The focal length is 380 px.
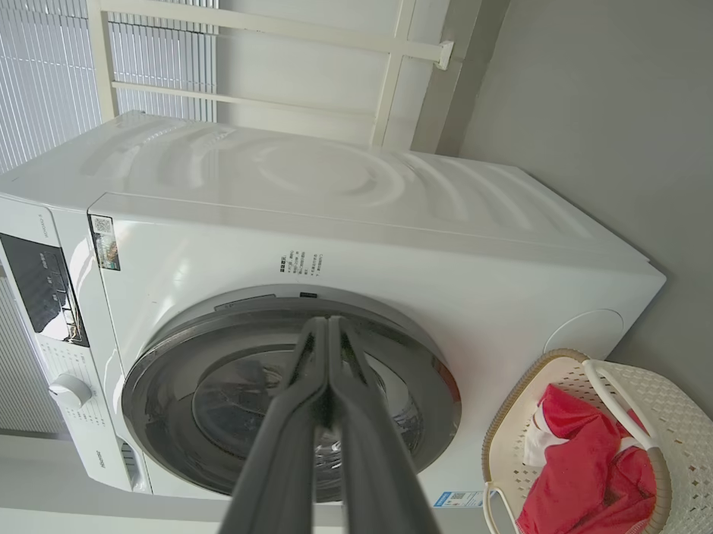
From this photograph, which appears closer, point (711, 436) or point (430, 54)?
point (711, 436)

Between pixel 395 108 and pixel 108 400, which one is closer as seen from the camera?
pixel 108 400

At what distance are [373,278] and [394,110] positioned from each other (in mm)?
882

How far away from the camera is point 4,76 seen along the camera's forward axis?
0.907 m

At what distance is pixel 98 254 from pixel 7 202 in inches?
4.07

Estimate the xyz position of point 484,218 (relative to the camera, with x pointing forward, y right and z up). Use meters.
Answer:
(0.494, 0.164, 0.063)

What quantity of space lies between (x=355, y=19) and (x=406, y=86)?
238 millimetres

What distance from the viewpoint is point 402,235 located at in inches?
16.75

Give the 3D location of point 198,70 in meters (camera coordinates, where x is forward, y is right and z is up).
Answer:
(1.005, -0.449, 0.565)

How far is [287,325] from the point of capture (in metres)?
0.396

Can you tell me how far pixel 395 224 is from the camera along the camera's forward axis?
0.443m

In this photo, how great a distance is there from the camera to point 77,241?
358mm

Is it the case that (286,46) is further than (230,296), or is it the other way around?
(286,46)

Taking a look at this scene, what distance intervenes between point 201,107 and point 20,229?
2.717ft

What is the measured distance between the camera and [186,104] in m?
1.029

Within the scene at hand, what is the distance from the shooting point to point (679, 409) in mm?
362

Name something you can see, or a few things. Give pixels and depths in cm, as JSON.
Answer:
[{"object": "white dial", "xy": [69, 390], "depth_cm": 44.1}, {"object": "dark control panel", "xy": [39, 287], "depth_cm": 38.5}]

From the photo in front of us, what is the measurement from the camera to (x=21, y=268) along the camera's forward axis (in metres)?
0.374
